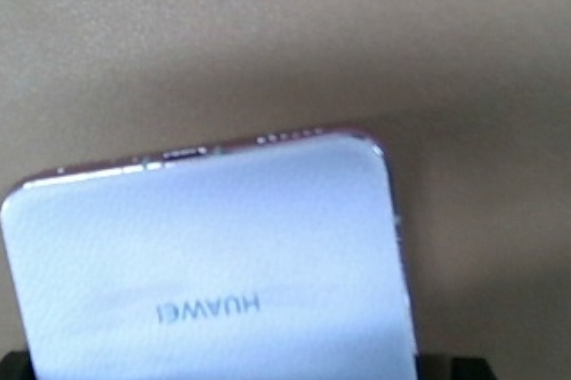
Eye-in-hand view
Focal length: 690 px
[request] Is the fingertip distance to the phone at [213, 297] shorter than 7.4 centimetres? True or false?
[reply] True
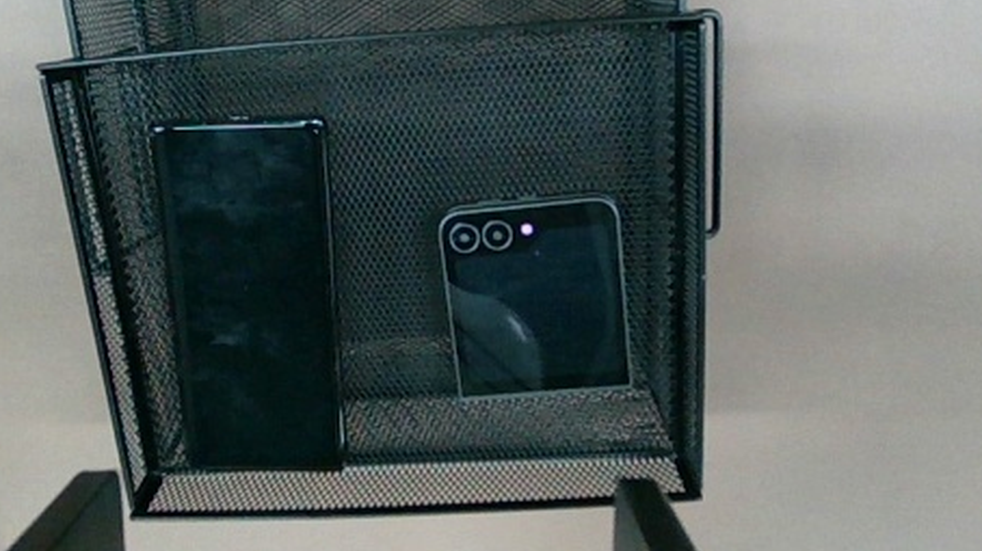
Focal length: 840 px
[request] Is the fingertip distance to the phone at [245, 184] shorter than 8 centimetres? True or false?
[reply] False
